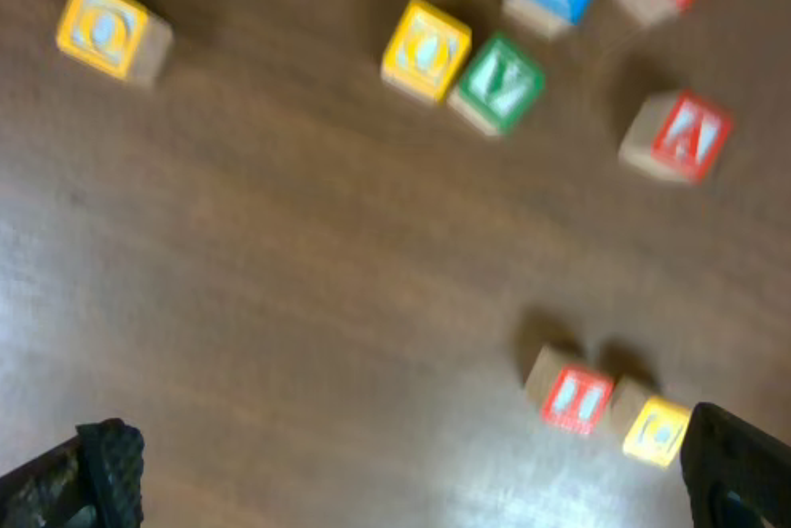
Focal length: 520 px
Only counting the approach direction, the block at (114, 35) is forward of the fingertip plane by 16.6 centimeters.
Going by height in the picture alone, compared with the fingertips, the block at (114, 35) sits higher.
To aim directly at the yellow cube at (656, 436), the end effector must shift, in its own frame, down.
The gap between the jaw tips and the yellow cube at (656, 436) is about 23.1 centimeters.
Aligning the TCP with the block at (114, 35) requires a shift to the left.
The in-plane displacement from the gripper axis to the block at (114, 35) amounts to 11.9 centimeters to the left and 6.3 centimeters up.
